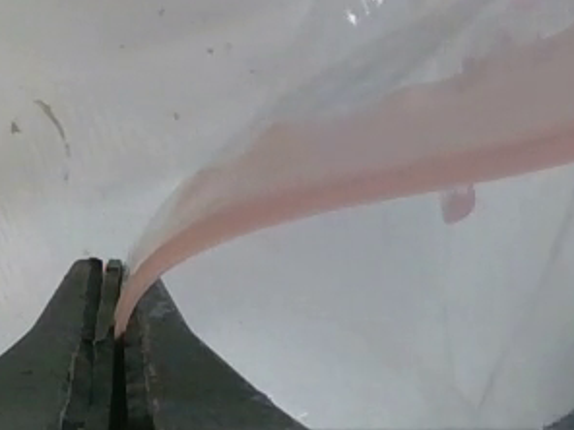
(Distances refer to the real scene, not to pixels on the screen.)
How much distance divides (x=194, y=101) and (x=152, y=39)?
0.034m

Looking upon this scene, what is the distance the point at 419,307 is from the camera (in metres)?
0.431

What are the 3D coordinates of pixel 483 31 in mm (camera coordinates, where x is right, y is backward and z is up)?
(99, -455, 95)

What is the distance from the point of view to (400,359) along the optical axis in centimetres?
42.4

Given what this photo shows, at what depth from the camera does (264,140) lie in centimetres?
38.8

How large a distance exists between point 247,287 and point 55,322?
281mm

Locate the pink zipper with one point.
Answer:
[499, 99]

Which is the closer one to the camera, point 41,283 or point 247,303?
point 41,283

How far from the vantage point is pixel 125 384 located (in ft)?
0.303

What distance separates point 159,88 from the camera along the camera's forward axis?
0.369m

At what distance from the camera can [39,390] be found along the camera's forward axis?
8.4 centimetres

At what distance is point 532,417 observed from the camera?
0.463 m

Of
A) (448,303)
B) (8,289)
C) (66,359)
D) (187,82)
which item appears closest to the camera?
(66,359)

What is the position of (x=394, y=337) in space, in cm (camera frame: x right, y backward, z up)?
(4.9, -42.3, -5.8)

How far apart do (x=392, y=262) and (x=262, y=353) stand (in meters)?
0.081

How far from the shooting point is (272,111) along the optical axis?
39.4cm

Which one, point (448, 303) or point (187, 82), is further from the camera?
point (448, 303)
